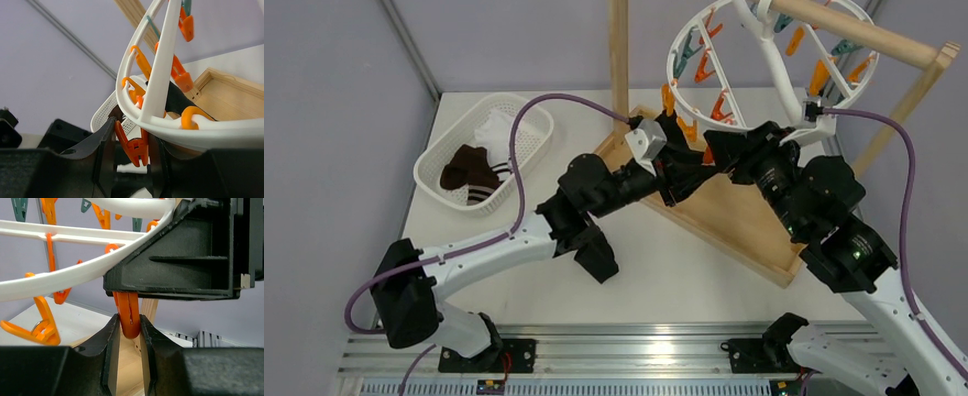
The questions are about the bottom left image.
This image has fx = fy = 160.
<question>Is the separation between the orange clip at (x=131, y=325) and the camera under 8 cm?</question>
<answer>Nope</answer>
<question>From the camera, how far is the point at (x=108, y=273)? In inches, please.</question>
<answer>4.5</answer>
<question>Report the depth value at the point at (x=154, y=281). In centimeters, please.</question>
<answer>11.3</answer>
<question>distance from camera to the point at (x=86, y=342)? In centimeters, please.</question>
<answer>8.6</answer>
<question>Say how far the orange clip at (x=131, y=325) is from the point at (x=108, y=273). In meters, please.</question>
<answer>0.045</answer>
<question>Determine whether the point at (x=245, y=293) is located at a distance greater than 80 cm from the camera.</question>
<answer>Nope</answer>
